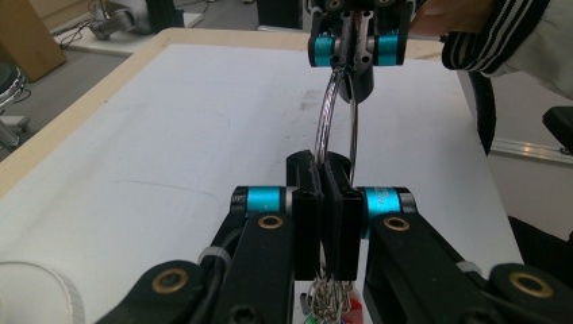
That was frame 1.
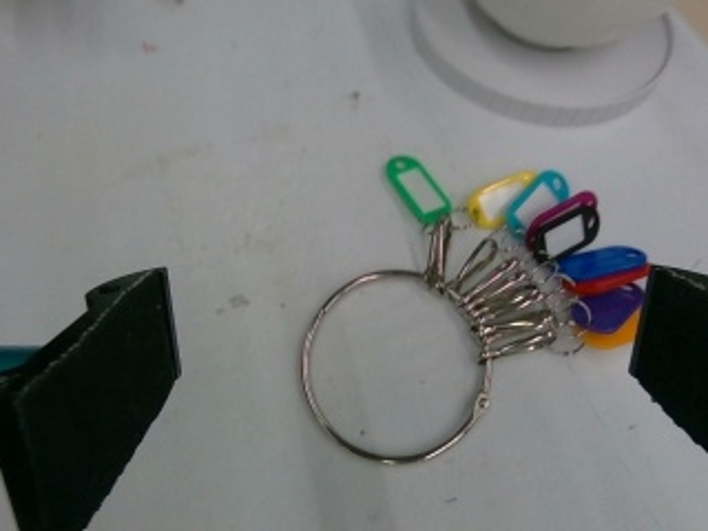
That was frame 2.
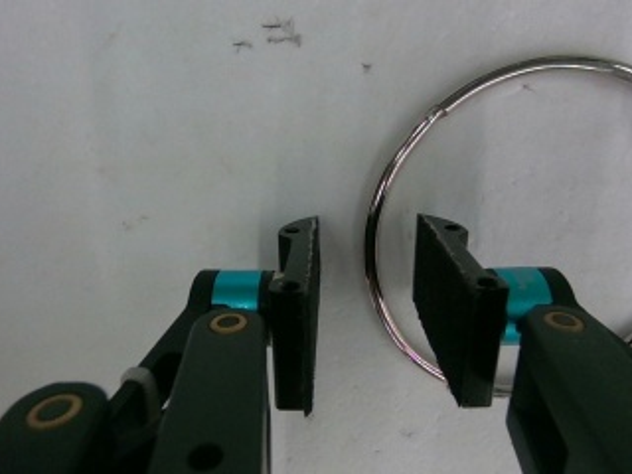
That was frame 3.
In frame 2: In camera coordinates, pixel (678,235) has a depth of 26 centimeters.
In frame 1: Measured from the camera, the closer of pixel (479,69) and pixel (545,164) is pixel (479,69).
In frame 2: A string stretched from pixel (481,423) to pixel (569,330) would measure 6 centimeters.
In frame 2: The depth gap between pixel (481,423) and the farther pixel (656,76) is 8 centimeters.
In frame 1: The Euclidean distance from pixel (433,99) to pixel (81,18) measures 299 centimeters.
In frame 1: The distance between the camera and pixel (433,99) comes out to 41 centimeters.
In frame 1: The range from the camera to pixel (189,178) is 32 centimeters.
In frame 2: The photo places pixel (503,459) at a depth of 20 centimeters.
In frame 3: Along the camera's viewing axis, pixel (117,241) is 11 centimeters out.
